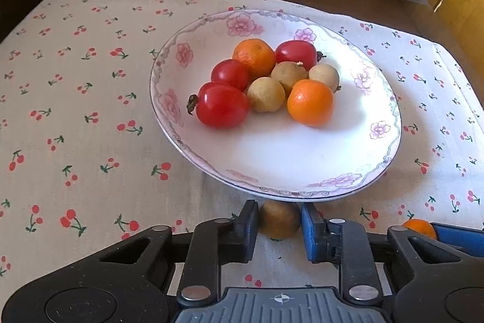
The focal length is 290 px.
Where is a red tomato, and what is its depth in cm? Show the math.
Position in the image: (230, 71)
Endpoints: (213, 67), (249, 78)
Span in pixels = sqrt((249 - 213)^2 + (78 - 67)^2) = 38 px
Actual span ≈ 2.6 cm
Depth = focal length * actual span / span in pixels = 290 * 2.6 / 38 = 19.8 cm
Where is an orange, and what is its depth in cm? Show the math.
Position in the image: (311, 99)
Endpoints: (289, 95), (333, 110)
Span in pixels = sqrt((333 - 289)^2 + (110 - 95)^2) = 46 px
Actual span ≈ 3.3 cm
Depth = focal length * actual span / span in pixels = 290 * 3.3 / 46 = 20.8 cm
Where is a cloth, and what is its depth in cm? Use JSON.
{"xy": [78, 166], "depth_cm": 15.1}
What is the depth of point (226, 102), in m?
0.175
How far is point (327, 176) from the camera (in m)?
0.183
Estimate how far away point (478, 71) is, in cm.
67.5
